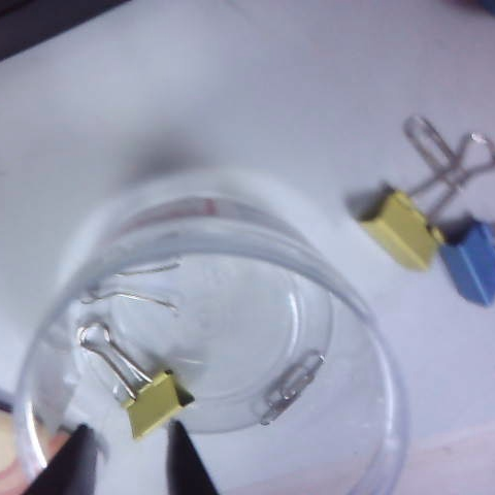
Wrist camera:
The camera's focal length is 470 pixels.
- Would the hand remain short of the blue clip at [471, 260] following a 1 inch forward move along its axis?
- yes
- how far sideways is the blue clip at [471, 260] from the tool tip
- right 0.107 metres
